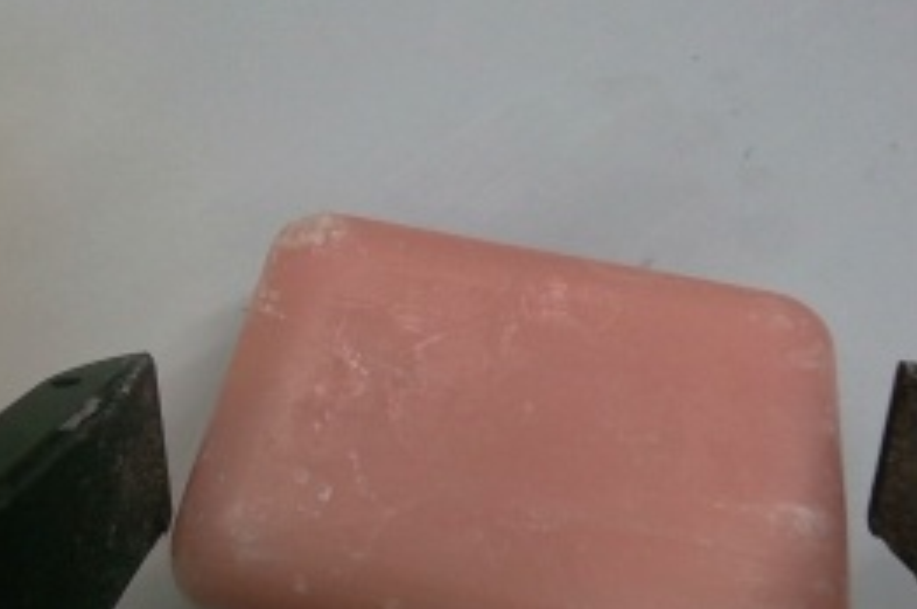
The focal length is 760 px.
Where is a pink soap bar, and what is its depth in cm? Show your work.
Position in the image: (516, 484)
Opposite edges: (222, 402), (844, 525)
Size in pixels = sqrt((844 - 222)^2 + (525 - 402)^2) = 634 px
Real size: about 7.3 cm
Distance = focal length * real size / size in pixels = 760 * 7.3 / 634 = 8.8 cm
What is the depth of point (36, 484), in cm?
6.5
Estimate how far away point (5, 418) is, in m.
0.072
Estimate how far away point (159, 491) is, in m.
0.087
